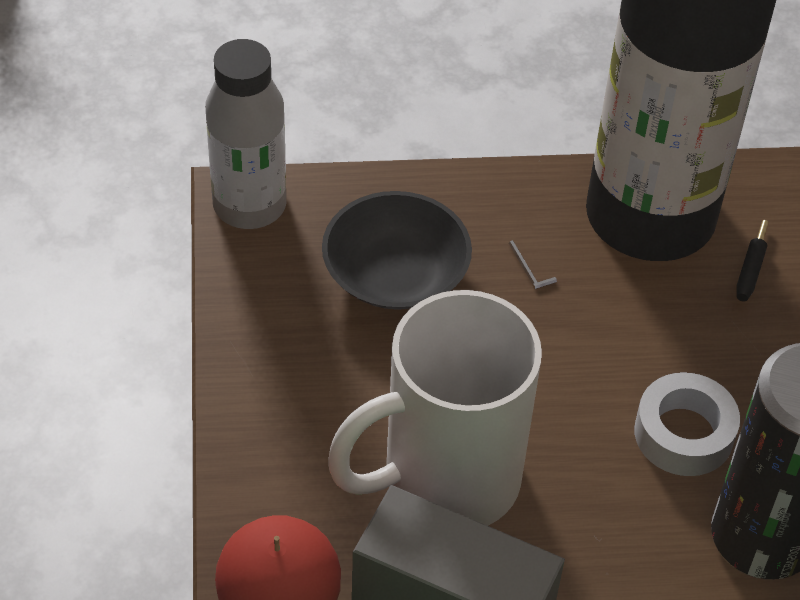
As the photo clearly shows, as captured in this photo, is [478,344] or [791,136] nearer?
[478,344]

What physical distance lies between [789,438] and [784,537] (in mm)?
80

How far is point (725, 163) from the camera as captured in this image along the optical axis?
967mm

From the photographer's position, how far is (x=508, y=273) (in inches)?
39.58

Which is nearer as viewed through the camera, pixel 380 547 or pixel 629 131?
pixel 380 547

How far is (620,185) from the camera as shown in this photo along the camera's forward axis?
98.0 cm

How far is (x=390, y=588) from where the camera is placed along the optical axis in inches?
32.77

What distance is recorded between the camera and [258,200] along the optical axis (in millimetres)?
1001

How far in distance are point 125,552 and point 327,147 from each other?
571mm

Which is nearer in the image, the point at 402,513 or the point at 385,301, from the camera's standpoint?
the point at 402,513

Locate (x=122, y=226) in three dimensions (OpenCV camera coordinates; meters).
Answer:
(-0.310, -0.082, 2.006)

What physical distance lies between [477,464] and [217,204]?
0.25 meters

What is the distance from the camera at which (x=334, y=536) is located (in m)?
0.90

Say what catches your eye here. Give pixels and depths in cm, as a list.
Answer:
- plug (752, 264): 100.2 cm

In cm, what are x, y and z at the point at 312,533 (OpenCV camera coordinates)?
(-4.1, 11.0, 84.3)

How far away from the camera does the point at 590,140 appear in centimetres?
211.0

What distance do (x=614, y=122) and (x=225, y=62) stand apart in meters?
0.21

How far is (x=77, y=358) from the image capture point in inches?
74.56
